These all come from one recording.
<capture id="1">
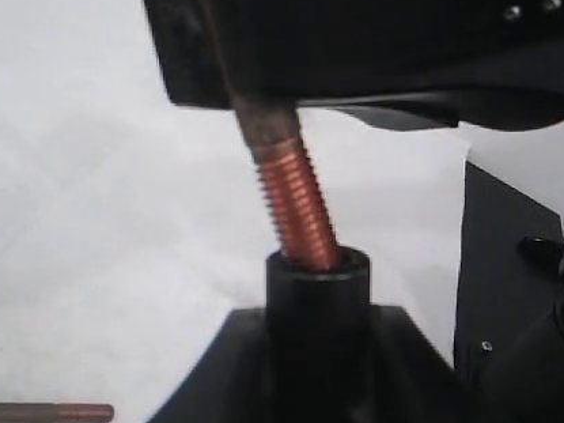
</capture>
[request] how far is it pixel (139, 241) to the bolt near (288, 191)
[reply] 33.2 centimetres
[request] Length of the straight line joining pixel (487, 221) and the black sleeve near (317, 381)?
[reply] 48.8 centimetres
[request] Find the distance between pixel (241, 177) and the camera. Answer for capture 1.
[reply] 50.9 centimetres
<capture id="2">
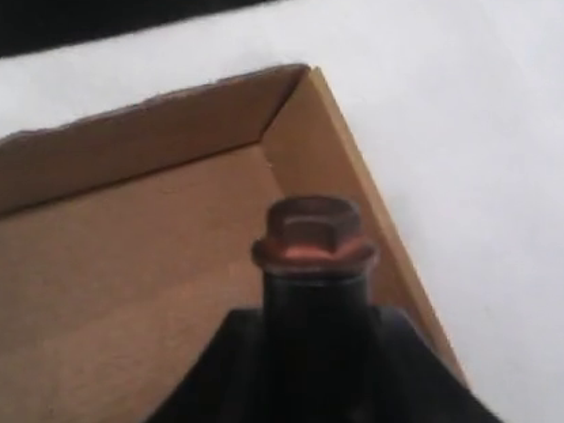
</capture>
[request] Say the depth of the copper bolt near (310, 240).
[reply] 10.0 centimetres
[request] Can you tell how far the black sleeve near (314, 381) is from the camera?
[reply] 10.2 centimetres
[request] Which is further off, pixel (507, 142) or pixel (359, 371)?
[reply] Pixel (507, 142)
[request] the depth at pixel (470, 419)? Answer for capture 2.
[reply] 8.0 centimetres
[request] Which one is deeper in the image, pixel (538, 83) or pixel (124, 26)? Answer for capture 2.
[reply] Pixel (538, 83)
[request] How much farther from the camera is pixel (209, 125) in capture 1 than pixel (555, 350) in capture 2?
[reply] 30.5 centimetres
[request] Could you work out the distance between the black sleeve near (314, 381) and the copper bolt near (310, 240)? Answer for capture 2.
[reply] 2.1 centimetres
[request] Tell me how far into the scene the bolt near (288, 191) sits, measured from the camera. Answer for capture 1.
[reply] 10.6 centimetres
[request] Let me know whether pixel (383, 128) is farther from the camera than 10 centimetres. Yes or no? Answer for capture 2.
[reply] Yes
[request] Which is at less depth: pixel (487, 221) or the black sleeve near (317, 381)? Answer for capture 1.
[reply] The black sleeve near (317, 381)
